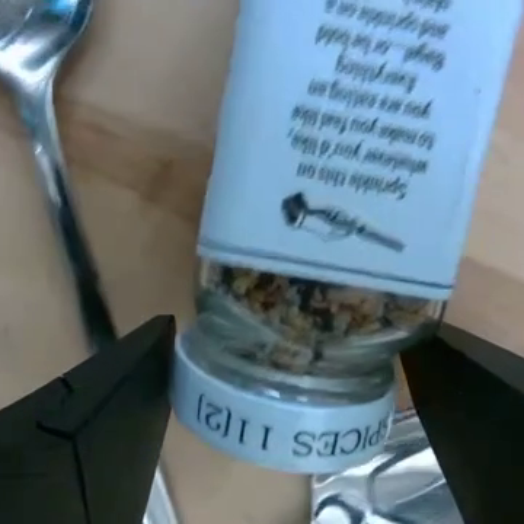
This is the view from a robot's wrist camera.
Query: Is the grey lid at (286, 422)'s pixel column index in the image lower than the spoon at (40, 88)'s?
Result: no
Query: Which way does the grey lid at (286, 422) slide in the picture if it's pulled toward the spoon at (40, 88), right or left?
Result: left
